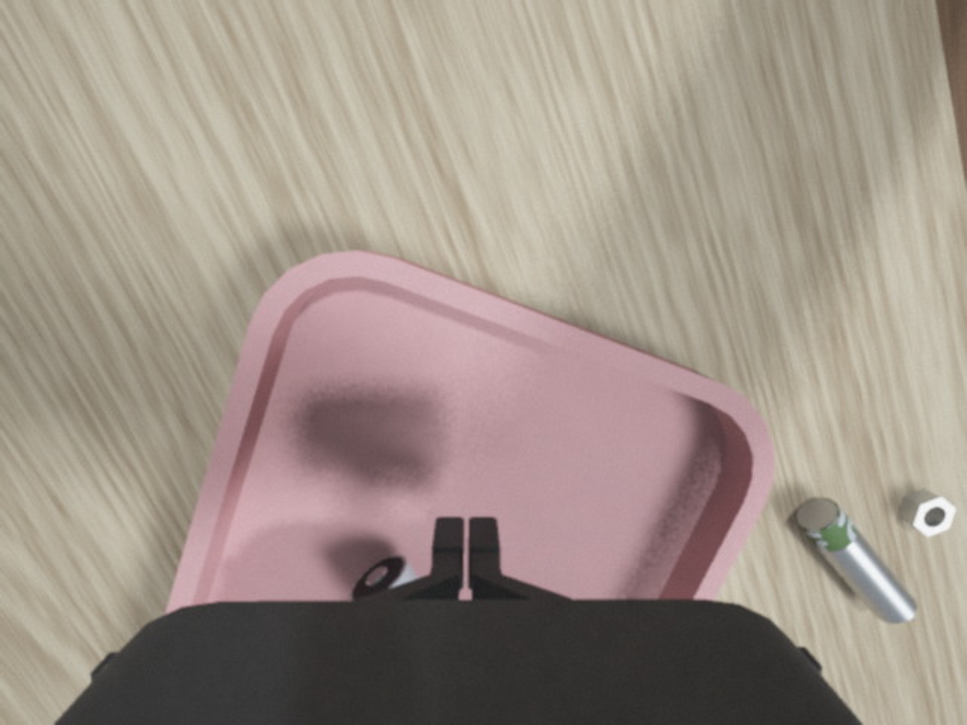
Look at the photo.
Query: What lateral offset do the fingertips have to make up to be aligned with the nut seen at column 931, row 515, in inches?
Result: My estimate is 6.5 in right.
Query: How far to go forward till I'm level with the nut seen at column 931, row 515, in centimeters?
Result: Around 2.4 cm to go.
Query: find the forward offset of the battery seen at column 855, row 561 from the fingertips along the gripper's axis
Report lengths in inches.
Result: About 0.5 in.
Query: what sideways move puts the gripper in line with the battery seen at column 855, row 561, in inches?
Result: Maybe 5.1 in right.
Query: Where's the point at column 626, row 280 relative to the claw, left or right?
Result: Going by the photo, right.
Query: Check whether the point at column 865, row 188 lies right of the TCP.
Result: Yes.
